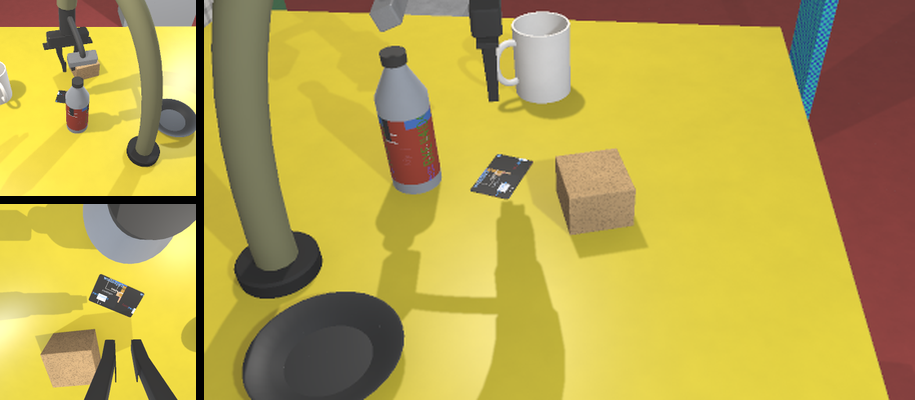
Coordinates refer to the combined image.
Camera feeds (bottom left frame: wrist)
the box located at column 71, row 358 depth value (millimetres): 238
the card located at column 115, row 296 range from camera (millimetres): 244
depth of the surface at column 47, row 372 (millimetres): 256
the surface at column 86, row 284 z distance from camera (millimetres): 241
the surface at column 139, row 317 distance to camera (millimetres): 259
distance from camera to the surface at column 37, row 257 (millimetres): 229
